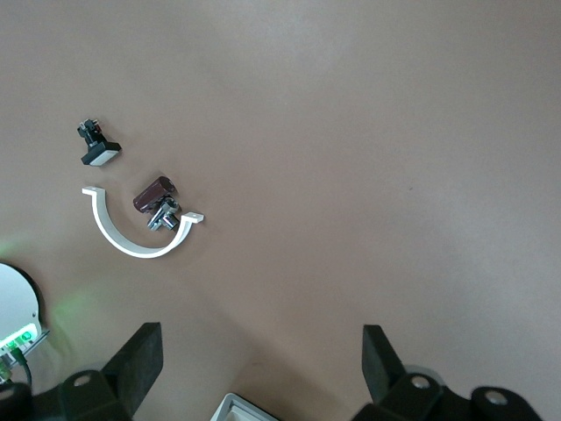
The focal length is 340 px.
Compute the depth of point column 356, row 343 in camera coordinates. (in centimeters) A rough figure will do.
54
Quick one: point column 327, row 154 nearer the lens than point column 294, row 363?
Yes.
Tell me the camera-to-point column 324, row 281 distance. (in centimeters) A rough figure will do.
52
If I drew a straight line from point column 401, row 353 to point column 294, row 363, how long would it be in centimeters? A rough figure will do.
17
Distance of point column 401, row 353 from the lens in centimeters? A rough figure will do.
53
